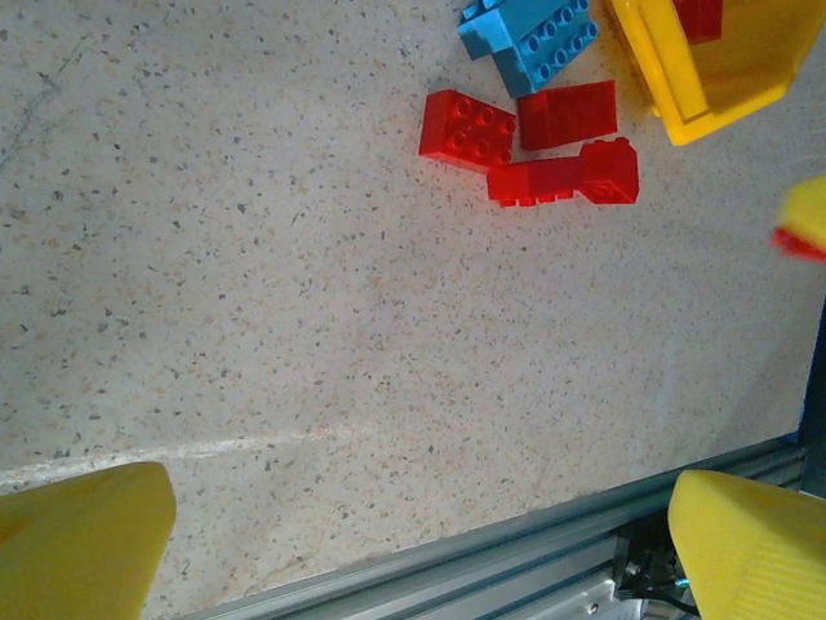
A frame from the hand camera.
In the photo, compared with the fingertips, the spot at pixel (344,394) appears higher.
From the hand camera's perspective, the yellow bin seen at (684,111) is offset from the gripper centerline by 1.5 in up.
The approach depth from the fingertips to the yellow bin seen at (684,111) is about 11.5 in.
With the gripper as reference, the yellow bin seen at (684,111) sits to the right.
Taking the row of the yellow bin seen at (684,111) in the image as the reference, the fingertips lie below it.
